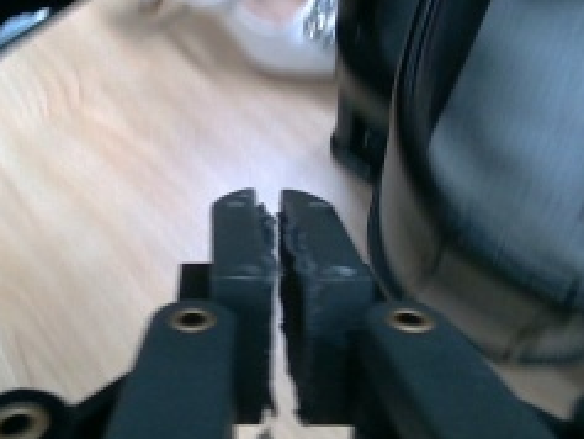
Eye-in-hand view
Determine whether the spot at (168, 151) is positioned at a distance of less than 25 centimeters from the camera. No.
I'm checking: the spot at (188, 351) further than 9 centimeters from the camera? No.
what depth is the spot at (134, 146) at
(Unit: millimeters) About 344 millimeters from the camera.
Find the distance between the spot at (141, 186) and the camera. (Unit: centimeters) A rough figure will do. The spot at (141, 186) sits about 33 centimeters away.
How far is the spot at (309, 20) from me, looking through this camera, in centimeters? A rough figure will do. It's 32 centimeters away.
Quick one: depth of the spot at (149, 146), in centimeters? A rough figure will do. I'd say 34 centimeters.
